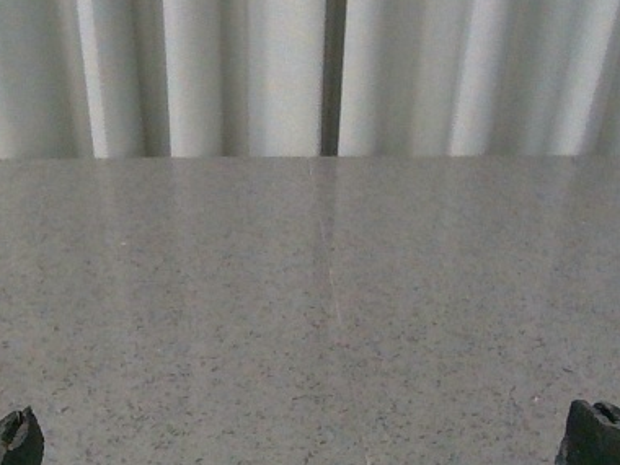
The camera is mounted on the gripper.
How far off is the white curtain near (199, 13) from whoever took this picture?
0.646 m
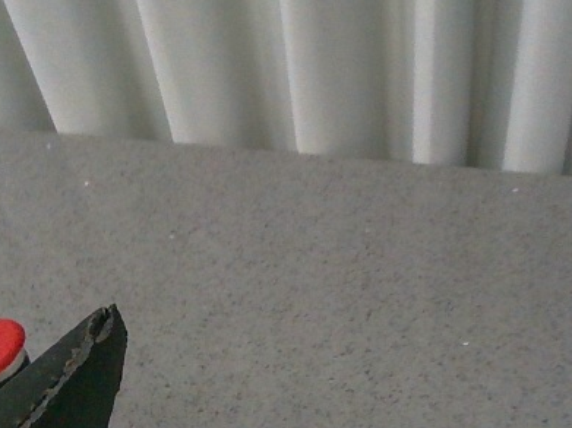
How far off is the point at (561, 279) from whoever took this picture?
0.416 m
